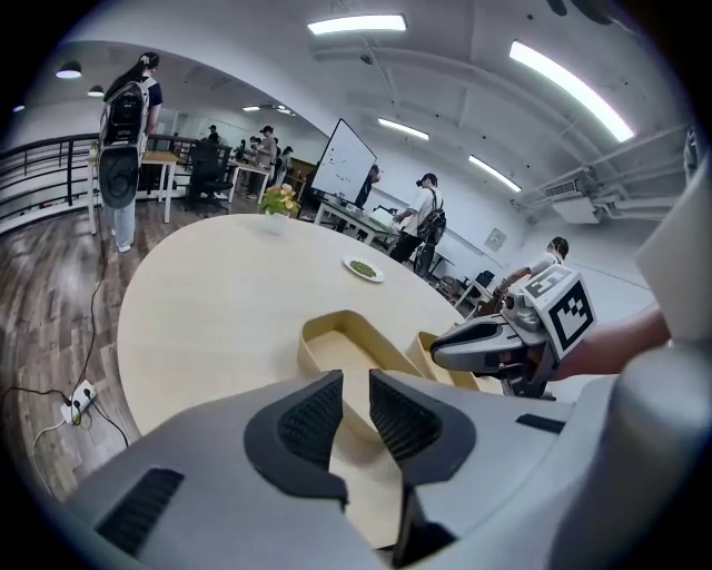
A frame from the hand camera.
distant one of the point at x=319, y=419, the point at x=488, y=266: The point at x=488, y=266.
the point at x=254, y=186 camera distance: 335 cm.
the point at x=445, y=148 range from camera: 333 cm.
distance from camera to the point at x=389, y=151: 395 cm.
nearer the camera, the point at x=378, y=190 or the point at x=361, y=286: The point at x=361, y=286.
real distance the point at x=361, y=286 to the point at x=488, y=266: 502 cm.
